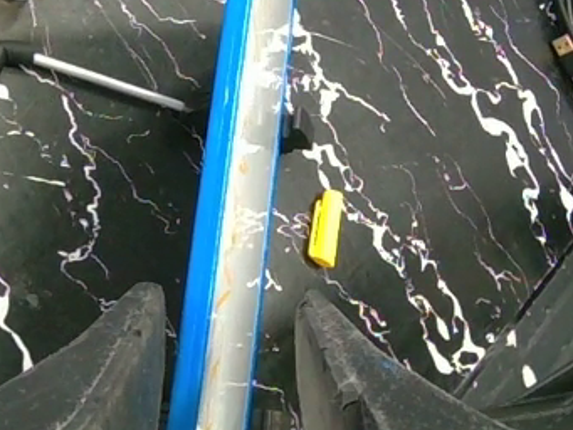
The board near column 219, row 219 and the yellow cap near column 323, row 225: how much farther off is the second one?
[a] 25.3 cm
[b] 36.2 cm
a
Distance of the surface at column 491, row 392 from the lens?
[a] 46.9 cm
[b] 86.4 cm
a
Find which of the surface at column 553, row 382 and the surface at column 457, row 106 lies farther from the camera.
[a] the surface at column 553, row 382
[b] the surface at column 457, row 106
b
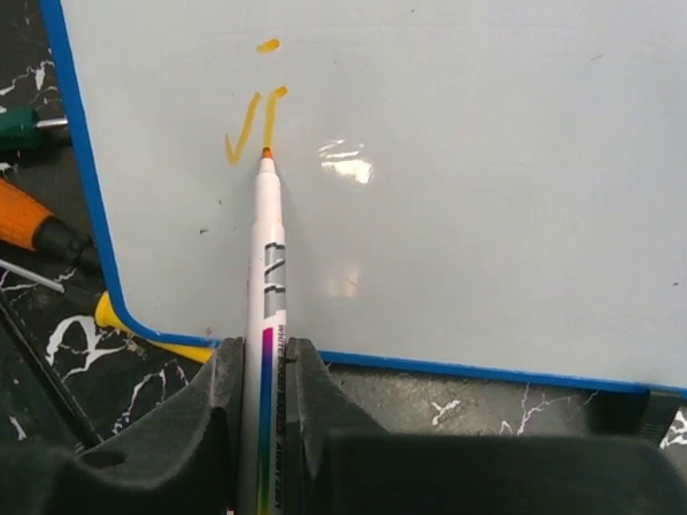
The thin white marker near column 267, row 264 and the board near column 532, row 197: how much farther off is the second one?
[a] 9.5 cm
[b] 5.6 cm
b
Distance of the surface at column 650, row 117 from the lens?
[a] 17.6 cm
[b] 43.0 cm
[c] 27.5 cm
a
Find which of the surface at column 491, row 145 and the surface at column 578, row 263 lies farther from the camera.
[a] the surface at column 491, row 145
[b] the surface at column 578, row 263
b
